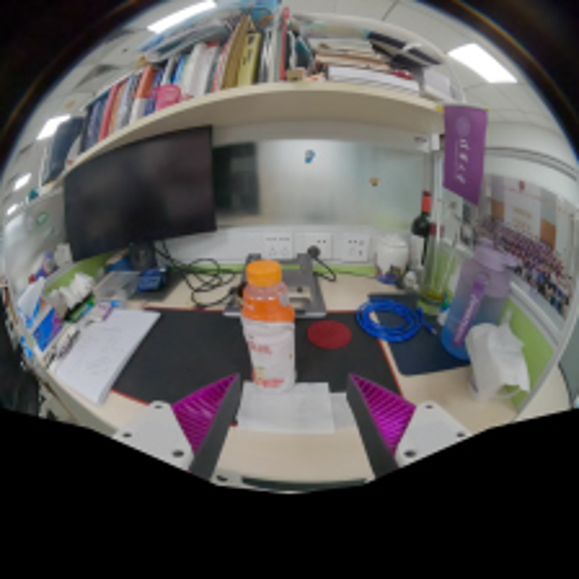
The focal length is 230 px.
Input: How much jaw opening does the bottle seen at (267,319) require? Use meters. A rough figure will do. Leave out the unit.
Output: 0.06
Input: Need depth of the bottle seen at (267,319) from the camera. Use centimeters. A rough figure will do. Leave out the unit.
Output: 25
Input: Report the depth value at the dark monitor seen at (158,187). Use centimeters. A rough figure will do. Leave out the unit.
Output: 50
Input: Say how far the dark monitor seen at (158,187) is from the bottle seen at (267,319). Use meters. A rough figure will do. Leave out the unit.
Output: 0.53
